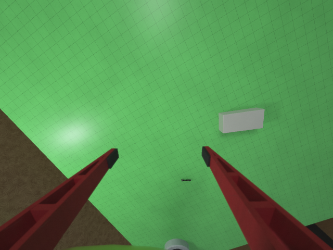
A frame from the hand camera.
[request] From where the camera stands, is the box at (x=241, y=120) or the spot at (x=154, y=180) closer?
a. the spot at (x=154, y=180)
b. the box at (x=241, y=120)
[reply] b
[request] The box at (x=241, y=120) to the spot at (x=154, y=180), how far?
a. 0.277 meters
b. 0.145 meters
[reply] a
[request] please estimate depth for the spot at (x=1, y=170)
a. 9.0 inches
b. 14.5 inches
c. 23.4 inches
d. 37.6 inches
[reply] b
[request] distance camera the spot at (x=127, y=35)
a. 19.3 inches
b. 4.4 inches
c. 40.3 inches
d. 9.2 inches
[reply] d
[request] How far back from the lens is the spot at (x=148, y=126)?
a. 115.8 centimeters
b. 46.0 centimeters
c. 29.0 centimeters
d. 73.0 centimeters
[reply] c
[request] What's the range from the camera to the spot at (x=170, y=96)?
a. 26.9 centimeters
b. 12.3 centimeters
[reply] a
